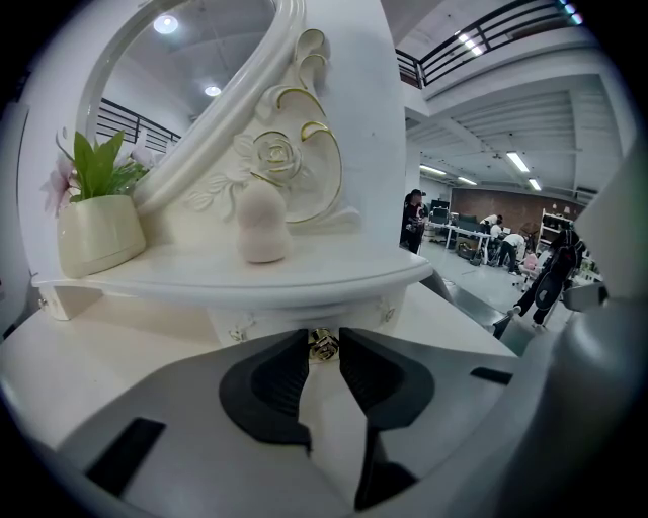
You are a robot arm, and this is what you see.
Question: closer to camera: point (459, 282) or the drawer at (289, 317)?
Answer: The drawer at (289, 317) is nearer the lens.

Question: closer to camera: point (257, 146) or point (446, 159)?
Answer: Point (257, 146) is nearer the lens.

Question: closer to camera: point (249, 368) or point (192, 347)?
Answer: Point (249, 368) is nearer the lens.

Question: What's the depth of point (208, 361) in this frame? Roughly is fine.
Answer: I'd estimate 5 centimetres.

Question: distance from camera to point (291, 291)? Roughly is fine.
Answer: Estimated at 8 centimetres.

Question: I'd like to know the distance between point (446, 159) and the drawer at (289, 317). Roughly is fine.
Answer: They're about 544 centimetres apart.

